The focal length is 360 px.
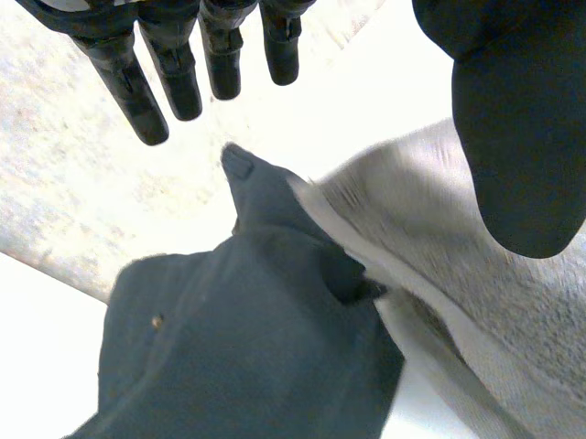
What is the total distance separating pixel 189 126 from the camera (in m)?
0.54

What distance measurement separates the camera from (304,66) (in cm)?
54.9

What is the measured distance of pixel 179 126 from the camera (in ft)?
1.75

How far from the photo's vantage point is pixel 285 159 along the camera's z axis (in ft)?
1.46
